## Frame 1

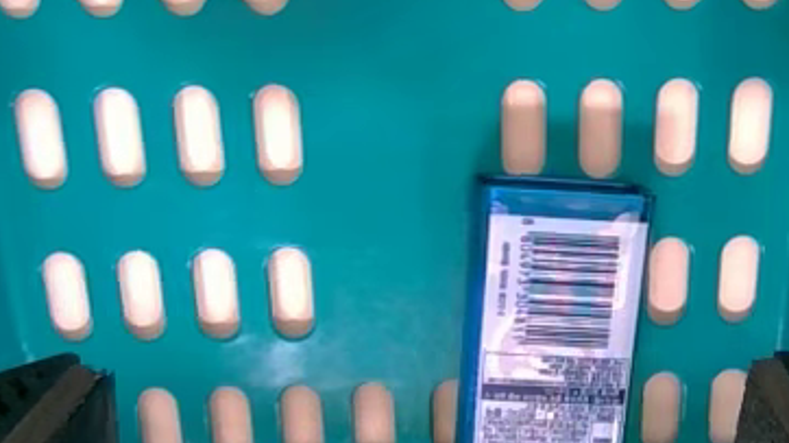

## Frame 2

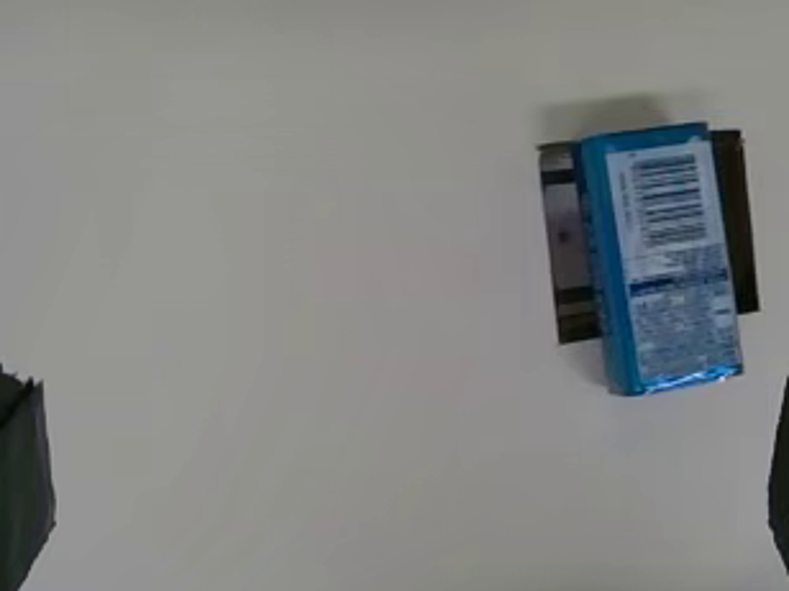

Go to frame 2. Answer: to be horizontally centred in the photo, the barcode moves left.
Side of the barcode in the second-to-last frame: right.
